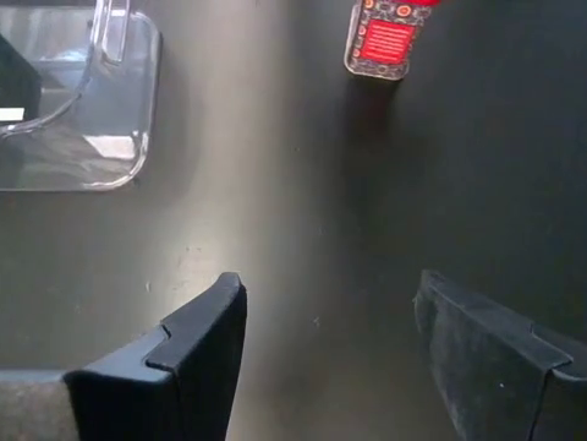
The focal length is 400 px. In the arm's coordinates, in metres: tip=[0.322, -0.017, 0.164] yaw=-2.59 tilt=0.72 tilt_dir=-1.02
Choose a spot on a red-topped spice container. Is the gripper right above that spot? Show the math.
Red-topped spice container: pixel (385, 20)
Spot straight below the gripper: (311, 341)
Gap right in the picture ≈ 0.048 m
Gap up in the picture ≈ 0.184 m
Picture right, in the arm's axes = (cos(yaw), sin(yaw)) = (cos(-2.59), sin(-2.59)) = (-0.852, -0.524)
Picture up, in the arm's axes = (-sin(yaw), cos(yaw)) = (0.524, -0.852)
Move = gap right · picture right + gap up · picture up = 0.048 · (-0.852, -0.524) + 0.184 · (0.524, -0.852) = (0.056, -0.182) m
Target = tip + move = (0.322, -0.017) + (0.056, -0.182) = (0.378, -0.199) m
Length of the move = √(0.056² + (-0.182)²) = 0.190 m
Lined up (within 0.02 m)? 0.190 ≥ 0.02, so no
